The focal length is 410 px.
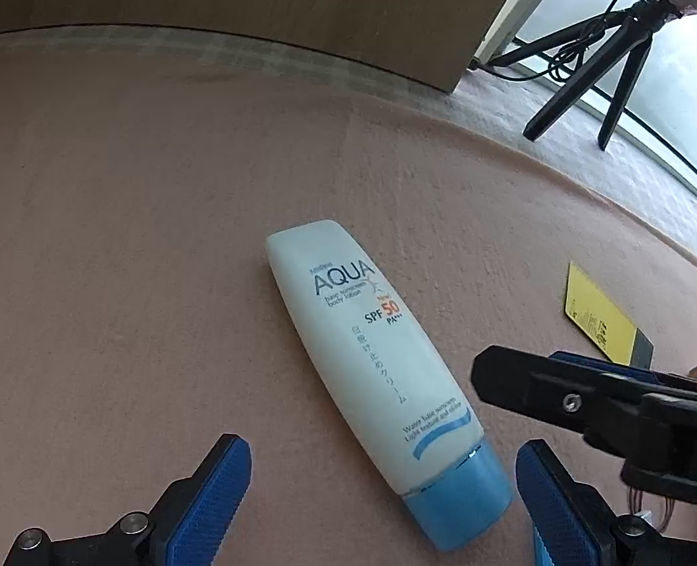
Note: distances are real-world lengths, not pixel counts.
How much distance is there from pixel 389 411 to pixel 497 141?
8.58 inches

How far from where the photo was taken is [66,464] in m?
0.110

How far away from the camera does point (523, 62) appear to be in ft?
1.225

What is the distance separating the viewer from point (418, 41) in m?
0.264

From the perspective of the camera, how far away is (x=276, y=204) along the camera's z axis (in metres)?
0.189

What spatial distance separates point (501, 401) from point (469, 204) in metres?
0.151

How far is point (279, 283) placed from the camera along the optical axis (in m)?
0.154

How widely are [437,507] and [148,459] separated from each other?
0.341 ft

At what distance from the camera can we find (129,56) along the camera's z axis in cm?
21.4

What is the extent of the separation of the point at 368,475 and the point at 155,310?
0.348ft

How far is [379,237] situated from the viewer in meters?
0.199

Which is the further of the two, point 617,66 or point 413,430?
point 617,66

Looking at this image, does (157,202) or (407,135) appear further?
(407,135)

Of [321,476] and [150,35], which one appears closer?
[321,476]

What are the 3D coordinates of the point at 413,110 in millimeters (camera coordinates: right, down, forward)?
(40, -115, 248)

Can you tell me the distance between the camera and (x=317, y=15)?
0.813 feet

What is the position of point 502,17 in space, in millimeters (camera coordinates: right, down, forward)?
(142, -268, 316)
